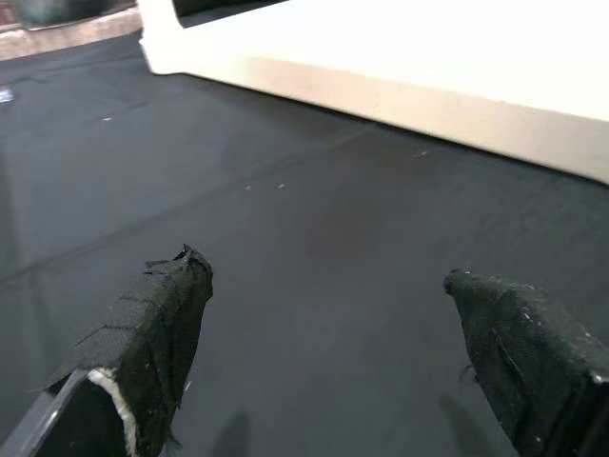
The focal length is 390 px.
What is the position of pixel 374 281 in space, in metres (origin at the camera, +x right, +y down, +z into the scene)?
(0.029, 0.024, 0.169)

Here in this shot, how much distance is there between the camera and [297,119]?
0.990 ft

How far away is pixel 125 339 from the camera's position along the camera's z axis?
0.063 m

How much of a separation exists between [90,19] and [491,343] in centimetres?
103.4

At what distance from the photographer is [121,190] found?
0.250 metres

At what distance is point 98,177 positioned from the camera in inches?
10.52

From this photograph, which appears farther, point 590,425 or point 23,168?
point 23,168

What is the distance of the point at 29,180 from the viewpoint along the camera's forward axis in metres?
0.272

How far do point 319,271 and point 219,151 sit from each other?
142 millimetres

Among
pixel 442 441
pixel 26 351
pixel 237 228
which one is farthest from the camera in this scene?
pixel 237 228

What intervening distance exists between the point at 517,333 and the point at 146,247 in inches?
7.07

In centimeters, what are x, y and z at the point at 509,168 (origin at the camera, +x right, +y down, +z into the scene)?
(11.3, -3.2, 21.6)

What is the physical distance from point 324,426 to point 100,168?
0.242 meters

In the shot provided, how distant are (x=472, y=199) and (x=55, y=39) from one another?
947mm

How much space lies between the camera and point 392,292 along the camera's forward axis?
16.2cm

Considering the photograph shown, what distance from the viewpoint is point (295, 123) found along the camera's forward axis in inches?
11.67

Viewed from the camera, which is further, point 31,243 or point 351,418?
point 31,243

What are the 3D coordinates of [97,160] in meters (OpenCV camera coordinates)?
(-0.157, -0.050, 0.288)

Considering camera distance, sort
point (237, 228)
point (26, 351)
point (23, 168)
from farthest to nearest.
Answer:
point (23, 168) → point (237, 228) → point (26, 351)

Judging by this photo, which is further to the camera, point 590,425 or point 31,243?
point 31,243

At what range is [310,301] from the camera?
16.4 centimetres

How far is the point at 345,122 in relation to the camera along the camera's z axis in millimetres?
287
